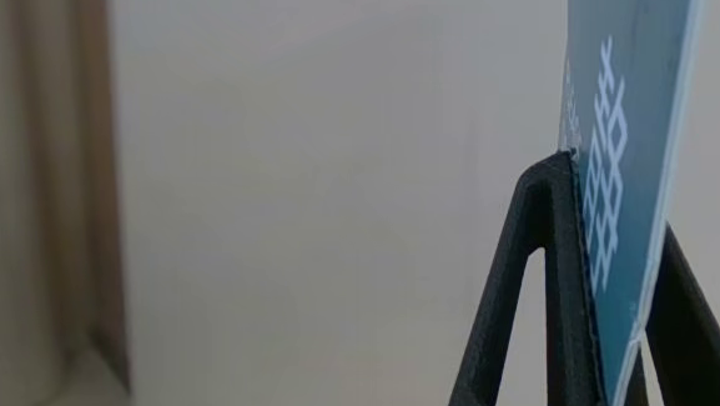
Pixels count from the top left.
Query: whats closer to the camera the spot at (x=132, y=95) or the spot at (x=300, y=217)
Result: the spot at (x=300, y=217)
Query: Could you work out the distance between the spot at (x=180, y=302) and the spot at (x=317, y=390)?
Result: roughly 13.6 centimetres
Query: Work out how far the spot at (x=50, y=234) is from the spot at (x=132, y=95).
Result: roughly 52.9 centimetres
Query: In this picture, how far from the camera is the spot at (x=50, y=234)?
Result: roughly 97.1 centimetres
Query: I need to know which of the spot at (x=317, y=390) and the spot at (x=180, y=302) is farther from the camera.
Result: the spot at (x=180, y=302)
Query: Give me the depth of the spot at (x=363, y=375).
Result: roughly 42.6 centimetres
